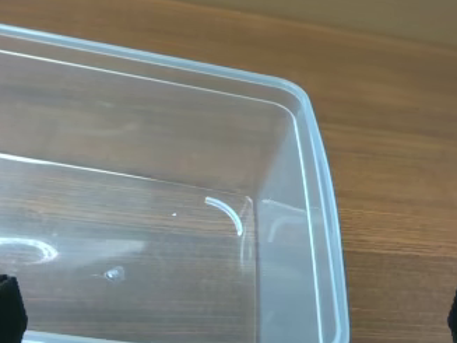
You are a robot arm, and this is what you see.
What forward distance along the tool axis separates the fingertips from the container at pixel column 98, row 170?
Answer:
Still 21.6 centimetres.
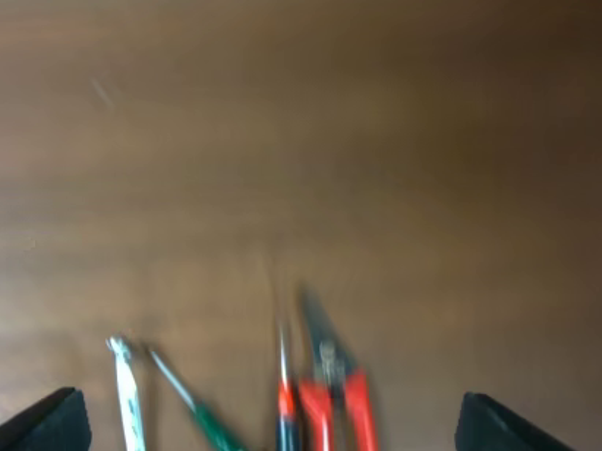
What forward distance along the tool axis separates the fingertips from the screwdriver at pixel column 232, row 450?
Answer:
Still 16.7 centimetres.
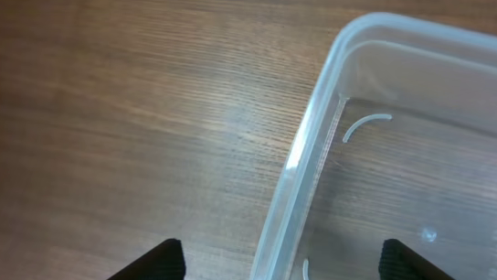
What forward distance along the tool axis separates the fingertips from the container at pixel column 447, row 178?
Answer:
Still 10.8 centimetres.
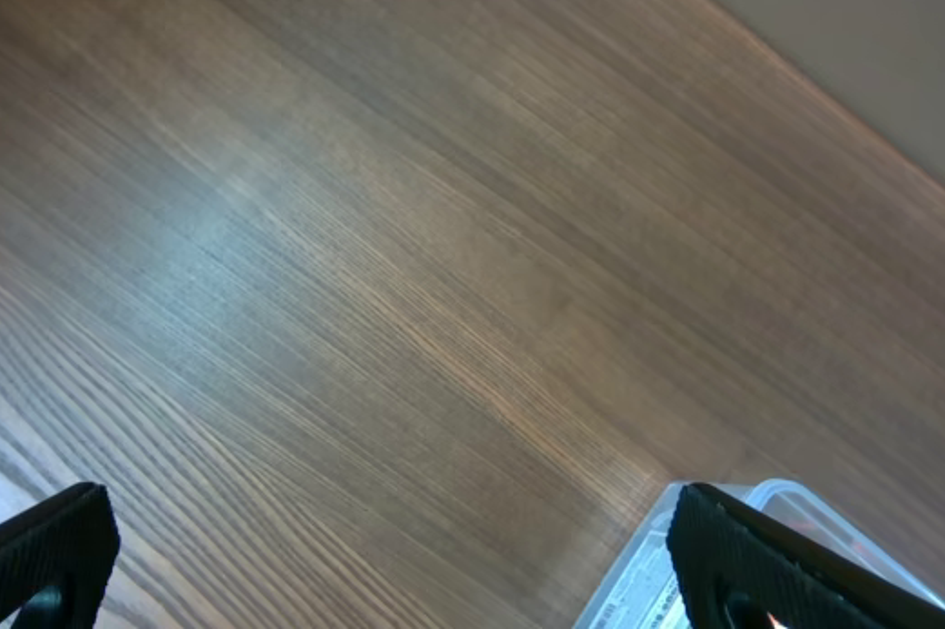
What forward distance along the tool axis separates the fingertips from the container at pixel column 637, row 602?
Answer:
Still 18.4 centimetres.
